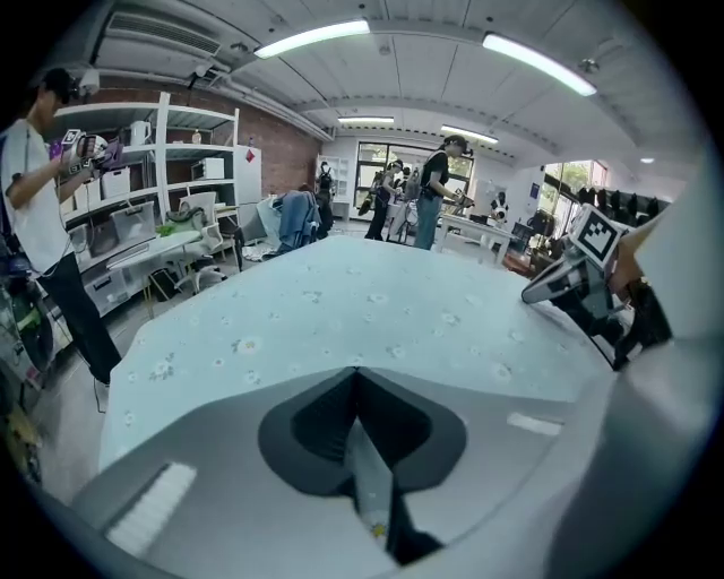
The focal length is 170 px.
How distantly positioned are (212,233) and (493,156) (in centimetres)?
653.7

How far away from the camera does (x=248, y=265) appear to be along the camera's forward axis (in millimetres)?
884

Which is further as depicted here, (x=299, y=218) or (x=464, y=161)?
(x=464, y=161)

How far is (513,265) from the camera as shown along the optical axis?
3.03m

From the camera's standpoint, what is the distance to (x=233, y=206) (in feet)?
6.25

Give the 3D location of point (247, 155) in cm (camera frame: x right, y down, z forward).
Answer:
(-160.9, -187.2, 183.2)

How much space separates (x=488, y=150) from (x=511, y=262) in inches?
131.87

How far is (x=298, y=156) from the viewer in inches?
149.24

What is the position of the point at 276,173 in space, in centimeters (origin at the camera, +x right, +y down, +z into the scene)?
(-190.4, -258.4, 329.9)

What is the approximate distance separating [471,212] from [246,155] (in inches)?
212.46

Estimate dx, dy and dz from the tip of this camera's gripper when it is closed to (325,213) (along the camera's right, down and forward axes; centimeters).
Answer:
(-59.7, -131.1, 269.8)

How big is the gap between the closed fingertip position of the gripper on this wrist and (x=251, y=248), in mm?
1190

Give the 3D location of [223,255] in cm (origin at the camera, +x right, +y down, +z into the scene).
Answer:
(-184.9, -41.3, 194.9)

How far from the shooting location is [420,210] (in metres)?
1.63

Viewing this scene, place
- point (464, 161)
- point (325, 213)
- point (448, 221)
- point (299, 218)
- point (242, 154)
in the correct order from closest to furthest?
point (299, 218), point (448, 221), point (242, 154), point (325, 213), point (464, 161)

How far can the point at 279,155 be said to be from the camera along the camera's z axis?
318.7cm

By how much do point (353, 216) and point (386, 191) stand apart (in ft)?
9.76

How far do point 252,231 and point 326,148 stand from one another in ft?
17.24

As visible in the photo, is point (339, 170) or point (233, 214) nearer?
point (233, 214)

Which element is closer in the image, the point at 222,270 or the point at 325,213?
the point at 222,270

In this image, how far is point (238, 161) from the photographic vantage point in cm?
172.8

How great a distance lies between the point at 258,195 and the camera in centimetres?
233.4

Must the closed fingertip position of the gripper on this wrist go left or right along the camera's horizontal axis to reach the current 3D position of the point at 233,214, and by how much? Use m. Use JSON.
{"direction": "left", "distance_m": 1.741}

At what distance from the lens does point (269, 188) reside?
3261mm

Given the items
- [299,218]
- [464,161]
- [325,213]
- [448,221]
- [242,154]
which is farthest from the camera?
[464,161]

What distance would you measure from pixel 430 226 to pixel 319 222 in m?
1.14
